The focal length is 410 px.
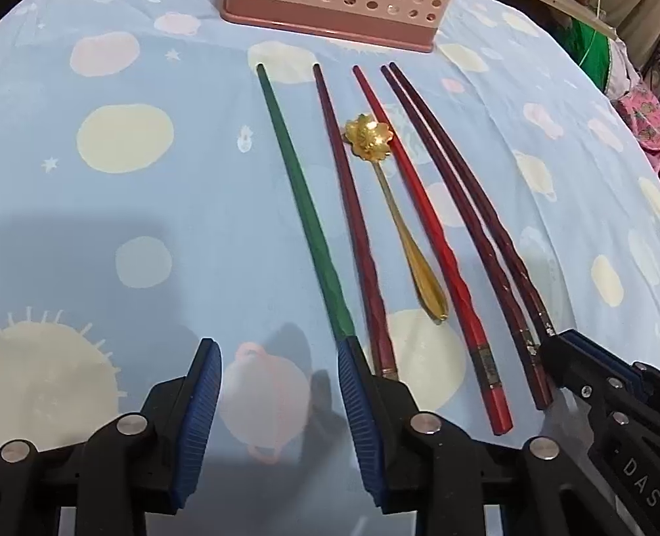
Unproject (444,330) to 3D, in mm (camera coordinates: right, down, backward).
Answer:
(51, 28, -171)

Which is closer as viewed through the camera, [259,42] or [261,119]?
[261,119]

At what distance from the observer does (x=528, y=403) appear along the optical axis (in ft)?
0.535

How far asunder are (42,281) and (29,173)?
0.065m

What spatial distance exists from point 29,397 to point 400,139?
0.228 m

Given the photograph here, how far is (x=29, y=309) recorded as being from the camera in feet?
0.414

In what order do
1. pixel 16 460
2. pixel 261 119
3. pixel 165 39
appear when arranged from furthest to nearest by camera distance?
pixel 165 39 → pixel 261 119 → pixel 16 460

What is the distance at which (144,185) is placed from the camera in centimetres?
16.9

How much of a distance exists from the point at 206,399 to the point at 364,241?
106 mm

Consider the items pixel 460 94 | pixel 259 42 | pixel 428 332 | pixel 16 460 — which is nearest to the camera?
pixel 16 460

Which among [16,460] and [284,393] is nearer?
[16,460]

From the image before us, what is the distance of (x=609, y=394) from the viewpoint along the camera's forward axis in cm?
12.7

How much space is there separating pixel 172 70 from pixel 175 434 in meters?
0.219

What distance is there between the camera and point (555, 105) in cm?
32.3

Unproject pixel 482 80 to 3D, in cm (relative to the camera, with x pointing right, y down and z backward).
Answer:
(13.5, -15.6, -30.2)

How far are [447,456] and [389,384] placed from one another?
0.096ft

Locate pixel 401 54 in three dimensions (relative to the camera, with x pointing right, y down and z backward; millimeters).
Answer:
(62, -169, -288)

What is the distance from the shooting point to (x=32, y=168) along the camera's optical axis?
15.6cm

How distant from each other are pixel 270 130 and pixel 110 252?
107 mm

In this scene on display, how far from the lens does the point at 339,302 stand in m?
0.165

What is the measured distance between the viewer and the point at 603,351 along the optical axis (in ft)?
0.489

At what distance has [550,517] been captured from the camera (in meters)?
0.054

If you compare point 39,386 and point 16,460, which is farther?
point 39,386
